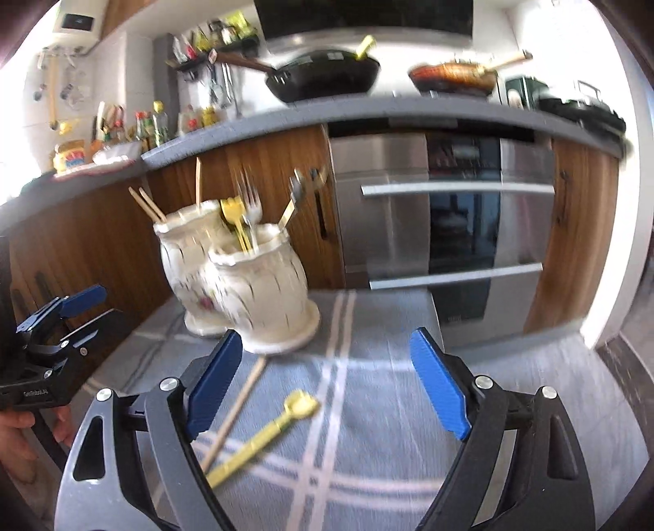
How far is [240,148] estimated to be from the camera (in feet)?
1.548

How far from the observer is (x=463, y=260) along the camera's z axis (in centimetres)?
55.1

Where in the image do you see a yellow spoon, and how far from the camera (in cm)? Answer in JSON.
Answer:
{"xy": [266, 437], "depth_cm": 16.0}

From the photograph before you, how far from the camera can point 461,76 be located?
19.24 inches

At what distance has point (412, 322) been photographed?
0.269 metres

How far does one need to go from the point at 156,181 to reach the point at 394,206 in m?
0.584

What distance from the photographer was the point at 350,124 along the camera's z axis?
0.465 m

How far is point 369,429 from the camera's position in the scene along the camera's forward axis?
0.163m

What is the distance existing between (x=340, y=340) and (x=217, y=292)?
0.447ft

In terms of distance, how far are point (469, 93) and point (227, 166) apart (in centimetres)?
73.1

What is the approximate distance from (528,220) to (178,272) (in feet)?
2.392

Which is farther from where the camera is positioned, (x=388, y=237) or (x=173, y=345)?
(x=388, y=237)

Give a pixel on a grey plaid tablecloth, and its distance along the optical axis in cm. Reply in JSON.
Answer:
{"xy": [368, 409], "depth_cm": 18.1}

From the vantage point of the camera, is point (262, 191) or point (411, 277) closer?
point (262, 191)

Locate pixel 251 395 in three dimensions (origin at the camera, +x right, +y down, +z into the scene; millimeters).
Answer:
(-69, 121, 209)

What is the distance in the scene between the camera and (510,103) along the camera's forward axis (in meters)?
0.644

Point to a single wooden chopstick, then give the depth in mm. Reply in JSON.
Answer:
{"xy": [237, 413], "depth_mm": 190}

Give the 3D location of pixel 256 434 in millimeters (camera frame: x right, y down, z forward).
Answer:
(-56, 138, 170)

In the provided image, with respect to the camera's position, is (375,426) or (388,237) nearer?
(375,426)

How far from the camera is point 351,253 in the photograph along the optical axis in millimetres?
565
